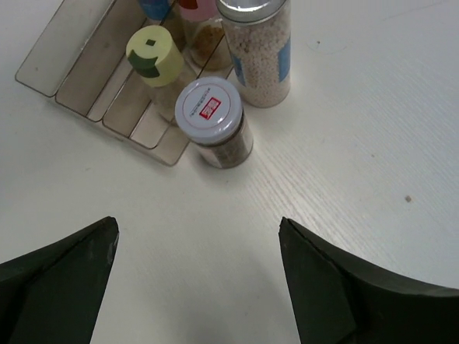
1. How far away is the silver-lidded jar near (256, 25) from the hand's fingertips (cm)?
17.2 cm
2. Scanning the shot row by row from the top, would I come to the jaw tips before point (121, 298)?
yes
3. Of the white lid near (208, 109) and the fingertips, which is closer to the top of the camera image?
the white lid near (208, 109)
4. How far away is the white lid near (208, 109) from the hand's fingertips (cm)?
15.1 cm
